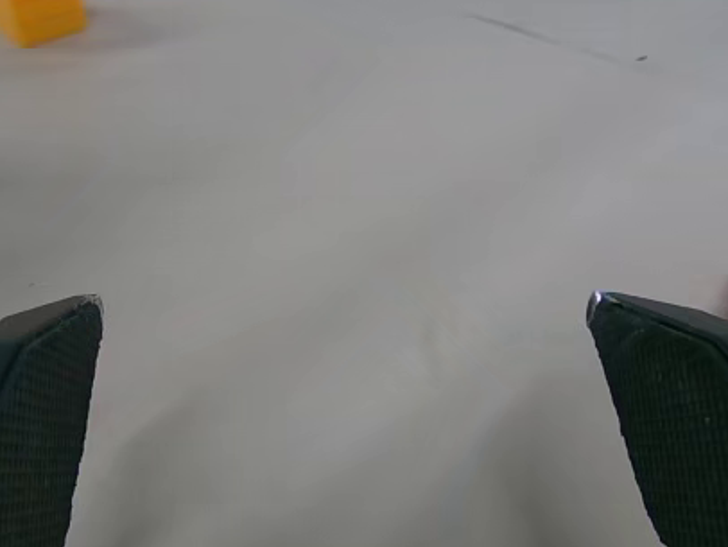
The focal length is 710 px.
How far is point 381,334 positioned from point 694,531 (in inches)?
3.74

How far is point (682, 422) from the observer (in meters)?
0.08

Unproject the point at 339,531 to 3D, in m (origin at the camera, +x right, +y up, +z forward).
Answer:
(-0.005, -0.046, 0.129)

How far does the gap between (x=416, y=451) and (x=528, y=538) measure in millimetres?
29

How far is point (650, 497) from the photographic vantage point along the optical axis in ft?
0.30

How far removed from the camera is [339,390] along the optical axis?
157mm

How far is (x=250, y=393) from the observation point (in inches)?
6.00

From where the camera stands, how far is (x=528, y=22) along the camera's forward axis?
30.3cm

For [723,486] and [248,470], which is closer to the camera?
[723,486]

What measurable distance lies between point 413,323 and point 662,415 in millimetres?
89

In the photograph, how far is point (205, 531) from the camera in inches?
4.92

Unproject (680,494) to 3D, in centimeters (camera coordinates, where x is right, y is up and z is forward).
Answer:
(3.5, -2.4, 8.4)

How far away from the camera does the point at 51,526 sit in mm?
75

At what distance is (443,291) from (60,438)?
0.12m

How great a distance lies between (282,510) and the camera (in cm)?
13.2

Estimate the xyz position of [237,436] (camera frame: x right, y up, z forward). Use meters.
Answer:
(-0.026, -0.033, 0.143)

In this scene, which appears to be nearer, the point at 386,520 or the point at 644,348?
the point at 644,348

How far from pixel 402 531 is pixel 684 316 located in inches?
2.58

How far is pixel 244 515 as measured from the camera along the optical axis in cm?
13.0

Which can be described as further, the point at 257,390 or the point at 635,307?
the point at 257,390
